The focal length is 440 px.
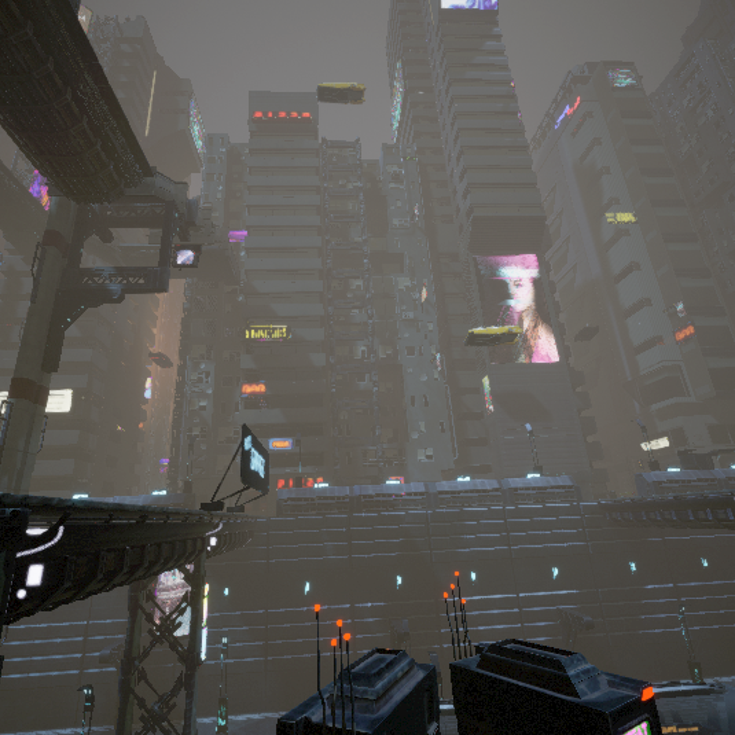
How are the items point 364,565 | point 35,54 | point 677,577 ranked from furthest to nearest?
point 677,577 > point 364,565 > point 35,54

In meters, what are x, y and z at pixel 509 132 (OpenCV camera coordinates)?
(18.57, -31.13, 58.65)

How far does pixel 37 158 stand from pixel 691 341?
237ft

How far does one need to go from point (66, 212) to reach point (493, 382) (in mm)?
41776

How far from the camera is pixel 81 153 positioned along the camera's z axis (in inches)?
769

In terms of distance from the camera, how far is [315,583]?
104ft

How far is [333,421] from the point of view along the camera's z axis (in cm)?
4637

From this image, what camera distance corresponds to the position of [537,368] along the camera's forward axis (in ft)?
167

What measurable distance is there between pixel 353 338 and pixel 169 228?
25.7 m

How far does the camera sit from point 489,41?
6396 cm

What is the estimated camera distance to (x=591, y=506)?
3518 cm

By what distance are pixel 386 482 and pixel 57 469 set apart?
3328 centimetres

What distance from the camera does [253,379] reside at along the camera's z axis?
151 feet

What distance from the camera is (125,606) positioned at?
29.9 m

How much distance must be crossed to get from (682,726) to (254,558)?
2466cm

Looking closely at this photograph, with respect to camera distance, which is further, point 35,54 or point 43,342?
point 43,342

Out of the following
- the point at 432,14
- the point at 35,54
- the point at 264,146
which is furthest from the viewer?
the point at 432,14

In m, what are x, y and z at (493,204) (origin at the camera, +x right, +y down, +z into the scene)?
(15.37, -20.11, 54.44)

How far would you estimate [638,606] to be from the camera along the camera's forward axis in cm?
3315

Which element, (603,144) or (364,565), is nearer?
(364,565)

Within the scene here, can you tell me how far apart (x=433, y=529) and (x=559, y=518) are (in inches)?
389

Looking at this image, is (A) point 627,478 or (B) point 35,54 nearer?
(B) point 35,54

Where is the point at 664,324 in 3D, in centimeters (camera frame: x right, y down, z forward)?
(4197, -612, 6446)
